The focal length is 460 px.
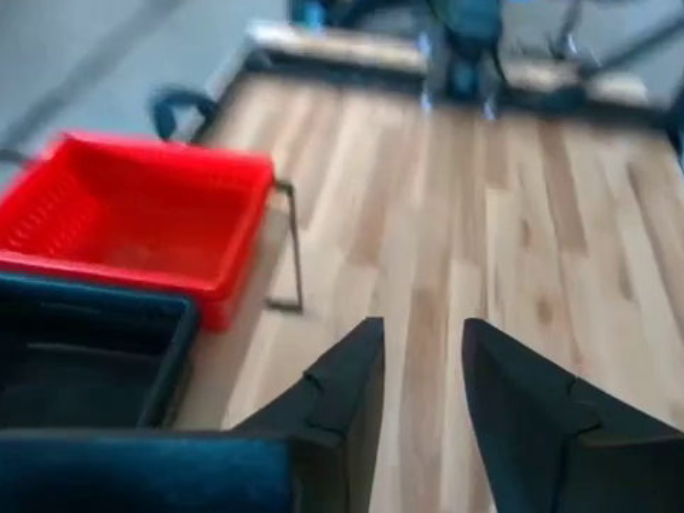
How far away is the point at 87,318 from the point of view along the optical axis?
29.8cm

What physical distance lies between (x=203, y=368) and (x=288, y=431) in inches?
10.40

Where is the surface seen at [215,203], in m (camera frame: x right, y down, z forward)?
(-0.096, -0.041, 0.369)

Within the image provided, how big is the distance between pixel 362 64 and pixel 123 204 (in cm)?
59.6

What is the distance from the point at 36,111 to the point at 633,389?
2.647 meters

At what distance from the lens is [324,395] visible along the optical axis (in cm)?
6.8

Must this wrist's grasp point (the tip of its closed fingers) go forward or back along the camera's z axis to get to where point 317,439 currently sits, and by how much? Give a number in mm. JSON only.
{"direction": "back", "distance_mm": 52}

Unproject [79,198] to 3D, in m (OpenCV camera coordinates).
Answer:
(-0.189, -0.042, 0.353)

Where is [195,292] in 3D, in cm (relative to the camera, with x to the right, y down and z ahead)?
(-8.1, 2.0, 26.7)

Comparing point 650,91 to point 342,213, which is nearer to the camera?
point 342,213

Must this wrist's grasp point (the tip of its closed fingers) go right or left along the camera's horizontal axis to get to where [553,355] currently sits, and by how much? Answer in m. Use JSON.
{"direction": "right", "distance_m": 0.207}

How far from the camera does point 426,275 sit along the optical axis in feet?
1.792

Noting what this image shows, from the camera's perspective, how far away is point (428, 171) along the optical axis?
2.214 feet

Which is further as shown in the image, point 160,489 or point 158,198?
point 158,198

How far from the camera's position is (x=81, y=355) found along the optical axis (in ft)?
1.024

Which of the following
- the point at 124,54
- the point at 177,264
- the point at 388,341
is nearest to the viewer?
the point at 177,264

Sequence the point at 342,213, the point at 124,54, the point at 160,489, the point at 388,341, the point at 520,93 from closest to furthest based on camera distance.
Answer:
the point at 160,489, the point at 388,341, the point at 342,213, the point at 520,93, the point at 124,54

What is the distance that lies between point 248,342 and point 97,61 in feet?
9.298

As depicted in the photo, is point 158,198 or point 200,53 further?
point 200,53

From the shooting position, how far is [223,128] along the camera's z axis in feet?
2.393

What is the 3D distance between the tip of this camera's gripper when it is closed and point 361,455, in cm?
4.4

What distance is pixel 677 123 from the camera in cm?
73.8

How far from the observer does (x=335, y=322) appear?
0.504 m

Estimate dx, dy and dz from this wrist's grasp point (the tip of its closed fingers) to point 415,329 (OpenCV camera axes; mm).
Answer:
(59, 60, 391)

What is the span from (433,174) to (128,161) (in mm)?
432

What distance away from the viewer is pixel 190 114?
0.737m
